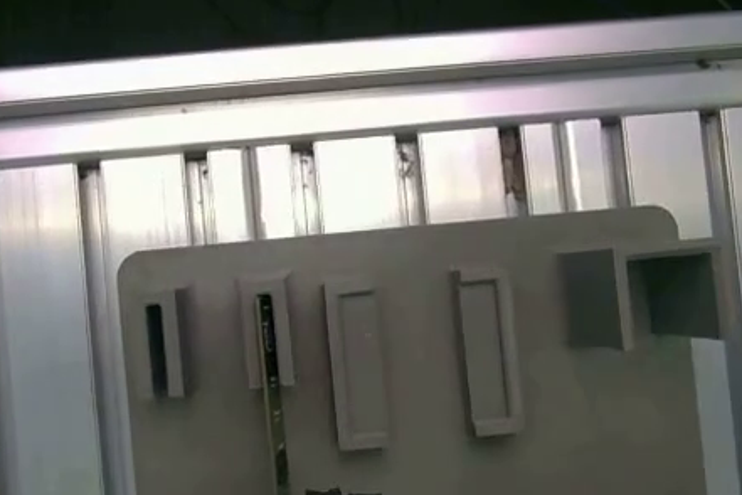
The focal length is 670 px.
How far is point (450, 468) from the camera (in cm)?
24.0
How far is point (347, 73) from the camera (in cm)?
25.2
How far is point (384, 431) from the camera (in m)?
0.230
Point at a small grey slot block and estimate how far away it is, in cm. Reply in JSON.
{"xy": [355, 340], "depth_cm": 23.2}
